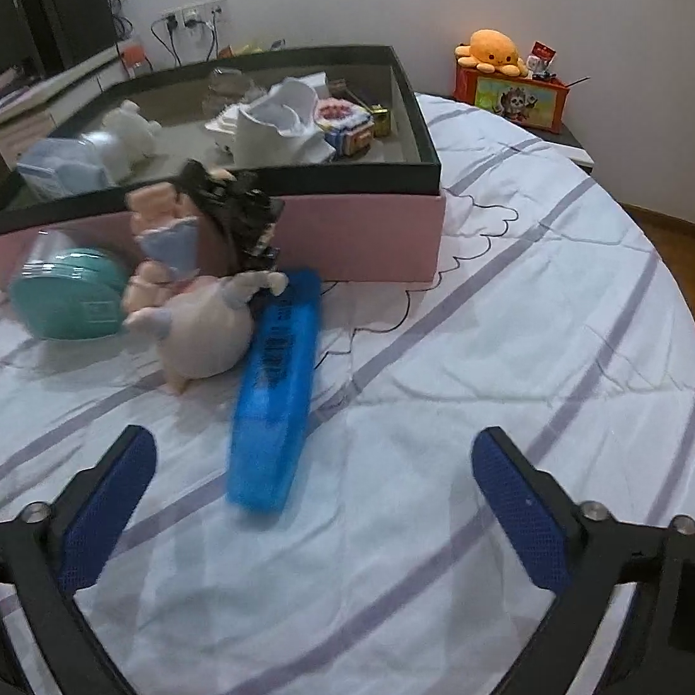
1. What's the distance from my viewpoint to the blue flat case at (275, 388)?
13.5 centimeters
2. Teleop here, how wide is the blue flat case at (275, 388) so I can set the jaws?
2.6 centimeters
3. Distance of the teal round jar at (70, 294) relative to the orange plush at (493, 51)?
113.8 centimeters
